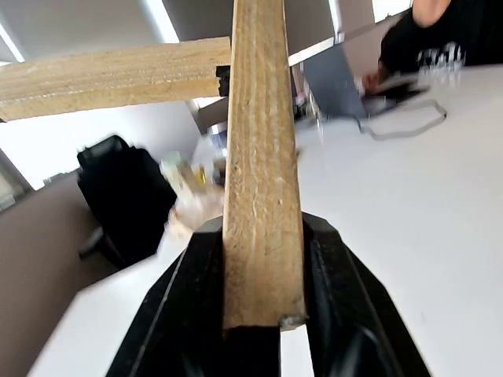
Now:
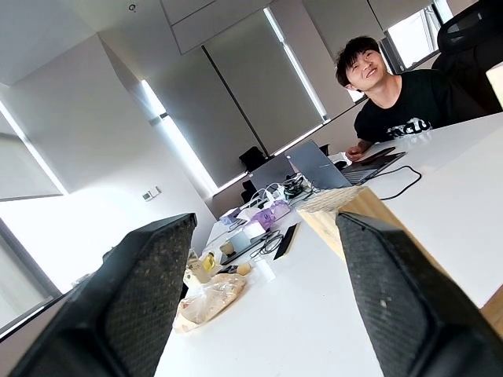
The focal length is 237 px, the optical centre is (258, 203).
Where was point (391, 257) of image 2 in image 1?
on the gripper
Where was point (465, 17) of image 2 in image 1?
out of view
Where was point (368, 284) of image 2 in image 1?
on the gripper
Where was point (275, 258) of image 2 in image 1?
hidden
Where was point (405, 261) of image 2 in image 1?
on the gripper
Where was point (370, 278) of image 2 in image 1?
on the gripper
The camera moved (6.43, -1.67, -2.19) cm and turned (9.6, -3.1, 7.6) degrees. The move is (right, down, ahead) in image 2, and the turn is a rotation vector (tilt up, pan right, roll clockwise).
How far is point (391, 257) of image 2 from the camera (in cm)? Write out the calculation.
Match in image 1: it moves with the camera, so can't triangulate
Depth by eye ≈ 6.2 cm
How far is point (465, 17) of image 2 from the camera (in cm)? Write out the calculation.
Match in image 1: out of view, so can't triangulate
Depth by eye ≈ 102.0 cm
